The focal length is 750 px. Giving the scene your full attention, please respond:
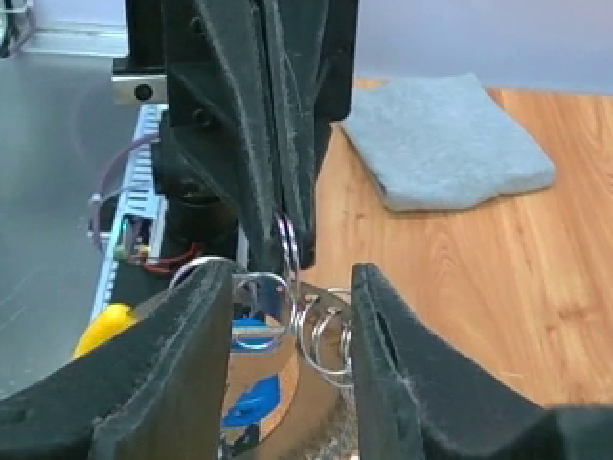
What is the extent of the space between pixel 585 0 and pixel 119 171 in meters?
0.574

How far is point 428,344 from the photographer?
0.100 meters

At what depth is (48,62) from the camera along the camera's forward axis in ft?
2.824

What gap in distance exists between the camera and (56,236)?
698 mm

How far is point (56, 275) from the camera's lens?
2.200 ft

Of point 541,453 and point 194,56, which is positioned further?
point 194,56

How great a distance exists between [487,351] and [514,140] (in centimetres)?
25.7

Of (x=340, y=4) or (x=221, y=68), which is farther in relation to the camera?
(x=340, y=4)

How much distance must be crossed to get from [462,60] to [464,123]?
15.1cm

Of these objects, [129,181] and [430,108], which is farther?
[430,108]

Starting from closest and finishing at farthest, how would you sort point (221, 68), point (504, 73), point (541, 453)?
point (541, 453) → point (221, 68) → point (504, 73)

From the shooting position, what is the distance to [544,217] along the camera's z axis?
763 millimetres

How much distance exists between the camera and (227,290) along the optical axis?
13.1 cm

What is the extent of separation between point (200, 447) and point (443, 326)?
1.909 ft

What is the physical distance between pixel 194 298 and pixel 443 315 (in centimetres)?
57.7

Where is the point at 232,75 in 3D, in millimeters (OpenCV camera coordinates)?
(-18, -39, 185)

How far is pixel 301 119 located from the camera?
7.29 inches

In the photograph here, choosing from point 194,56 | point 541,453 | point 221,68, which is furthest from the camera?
point 194,56

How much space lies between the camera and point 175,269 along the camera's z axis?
68.3 centimetres

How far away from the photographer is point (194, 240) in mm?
683

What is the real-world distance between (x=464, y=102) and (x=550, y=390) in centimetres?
35.3

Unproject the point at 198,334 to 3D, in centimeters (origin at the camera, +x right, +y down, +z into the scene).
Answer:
(-1.5, 1.4, 10.5)

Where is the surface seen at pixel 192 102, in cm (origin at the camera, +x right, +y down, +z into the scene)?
(-3.4, -3.9, 22.5)
